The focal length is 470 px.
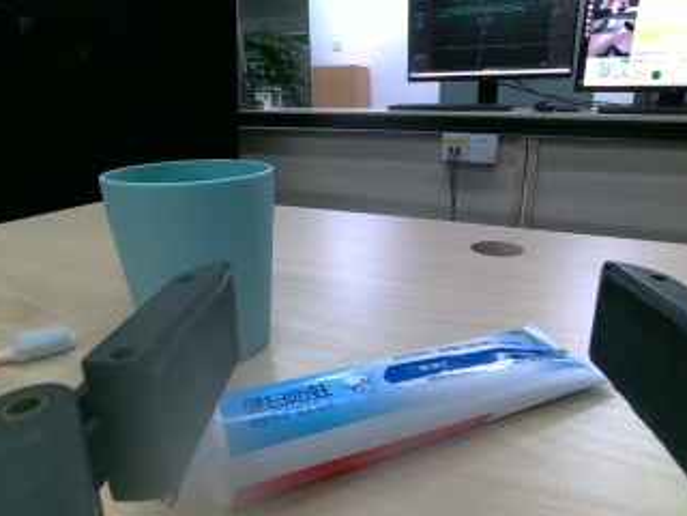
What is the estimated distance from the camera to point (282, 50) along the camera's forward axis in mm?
2265

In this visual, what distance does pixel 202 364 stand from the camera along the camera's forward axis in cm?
8.0

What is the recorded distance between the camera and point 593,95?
1.569 metres

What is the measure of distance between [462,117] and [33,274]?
1.134 meters

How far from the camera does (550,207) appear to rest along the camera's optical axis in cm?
140.5

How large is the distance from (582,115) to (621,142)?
0.260 meters

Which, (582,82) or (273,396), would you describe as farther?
(582,82)

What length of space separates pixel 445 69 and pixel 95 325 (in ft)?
5.600

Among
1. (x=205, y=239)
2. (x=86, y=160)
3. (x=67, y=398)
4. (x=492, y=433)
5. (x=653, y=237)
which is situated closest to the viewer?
(x=67, y=398)

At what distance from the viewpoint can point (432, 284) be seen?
357 millimetres

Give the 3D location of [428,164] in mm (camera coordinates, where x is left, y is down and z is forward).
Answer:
(-279, -305, 1508)

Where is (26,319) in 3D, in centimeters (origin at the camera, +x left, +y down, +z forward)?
(20.6, 4.0, 31.8)

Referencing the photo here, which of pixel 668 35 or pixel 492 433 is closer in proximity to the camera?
pixel 492 433

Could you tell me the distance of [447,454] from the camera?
185 mm

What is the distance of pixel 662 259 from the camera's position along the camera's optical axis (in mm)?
399

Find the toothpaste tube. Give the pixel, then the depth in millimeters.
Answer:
(393, 396), 178 millimeters

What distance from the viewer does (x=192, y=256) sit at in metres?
0.223

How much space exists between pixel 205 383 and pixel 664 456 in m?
0.188
